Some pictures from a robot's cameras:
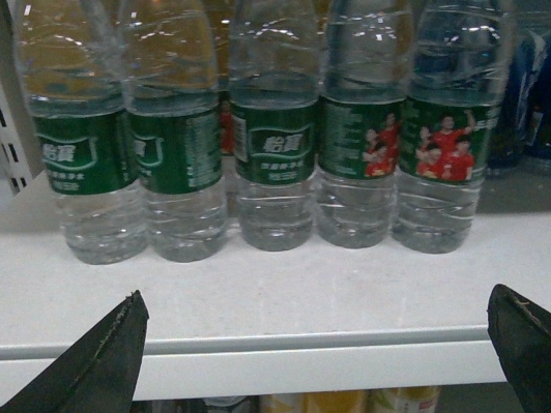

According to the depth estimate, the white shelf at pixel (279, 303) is 10.9 in from the camera.
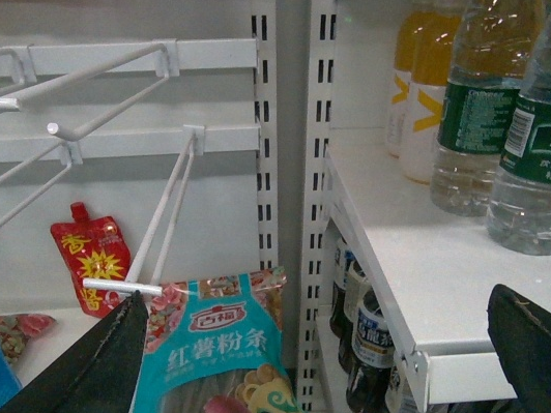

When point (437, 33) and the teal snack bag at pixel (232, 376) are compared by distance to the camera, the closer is point (437, 33).
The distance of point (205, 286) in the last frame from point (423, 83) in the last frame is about 16.0 in.
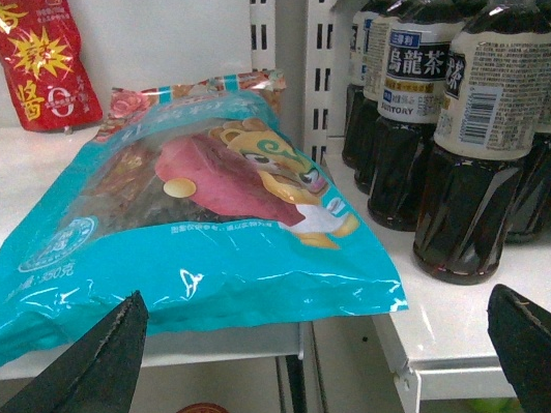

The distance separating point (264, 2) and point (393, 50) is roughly 8.5 in.
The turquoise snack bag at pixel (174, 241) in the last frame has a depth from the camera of 7.9 in.
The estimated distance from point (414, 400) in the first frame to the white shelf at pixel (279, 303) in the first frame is 9.8 in.
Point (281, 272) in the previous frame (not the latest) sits 24.6 in from the camera.
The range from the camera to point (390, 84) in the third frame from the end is 10.8 in.
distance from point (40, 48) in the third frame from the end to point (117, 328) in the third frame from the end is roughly 9.3 in
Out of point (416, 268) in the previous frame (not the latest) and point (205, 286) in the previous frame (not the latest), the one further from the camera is point (205, 286) in the previous frame (not the latest).
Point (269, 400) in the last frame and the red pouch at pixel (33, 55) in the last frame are 18.3 in apart.
